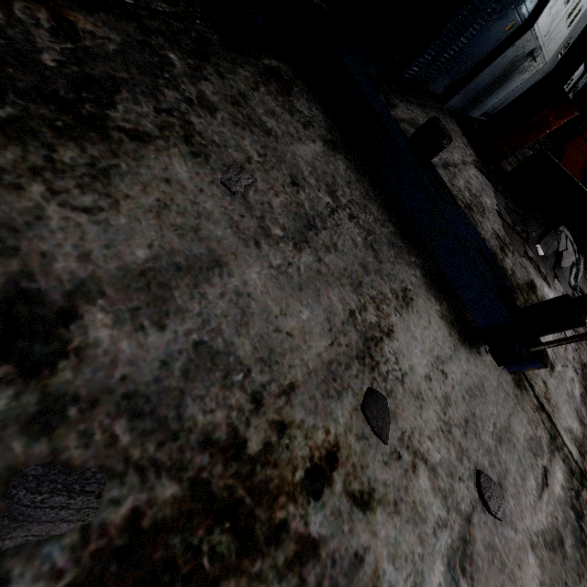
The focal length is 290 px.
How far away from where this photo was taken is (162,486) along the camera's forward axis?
2.26 feet

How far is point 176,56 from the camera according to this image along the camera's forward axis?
1266 mm

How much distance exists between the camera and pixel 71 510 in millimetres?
571

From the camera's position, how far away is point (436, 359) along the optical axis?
1.58 m

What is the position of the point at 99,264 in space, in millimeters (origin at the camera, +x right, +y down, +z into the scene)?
(-520, -77, 787)

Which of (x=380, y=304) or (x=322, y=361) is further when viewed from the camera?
(x=380, y=304)

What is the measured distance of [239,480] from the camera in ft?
2.60

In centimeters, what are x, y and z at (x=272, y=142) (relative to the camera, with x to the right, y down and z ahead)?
(-10, -74, 144)

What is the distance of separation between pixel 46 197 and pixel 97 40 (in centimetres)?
72

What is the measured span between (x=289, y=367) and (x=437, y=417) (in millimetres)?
867

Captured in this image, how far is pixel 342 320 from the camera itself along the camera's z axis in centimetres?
126

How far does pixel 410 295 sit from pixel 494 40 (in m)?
3.57

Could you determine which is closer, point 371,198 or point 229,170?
point 229,170

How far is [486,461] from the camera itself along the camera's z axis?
4.91 feet

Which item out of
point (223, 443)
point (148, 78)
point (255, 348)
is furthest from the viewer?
point (148, 78)

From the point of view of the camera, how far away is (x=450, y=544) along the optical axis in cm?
115

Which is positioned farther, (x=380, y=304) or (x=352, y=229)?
(x=352, y=229)

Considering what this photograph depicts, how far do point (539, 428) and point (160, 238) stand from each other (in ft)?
8.58

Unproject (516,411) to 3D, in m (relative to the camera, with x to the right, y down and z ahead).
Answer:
(1.45, 0.77, 1.91)

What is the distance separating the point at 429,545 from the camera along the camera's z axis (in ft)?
3.56

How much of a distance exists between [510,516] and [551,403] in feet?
4.35

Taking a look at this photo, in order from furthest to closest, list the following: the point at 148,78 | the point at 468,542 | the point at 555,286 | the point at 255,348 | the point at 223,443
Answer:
the point at 555,286 → the point at 468,542 → the point at 148,78 → the point at 255,348 → the point at 223,443

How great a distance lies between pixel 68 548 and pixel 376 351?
44.2 inches
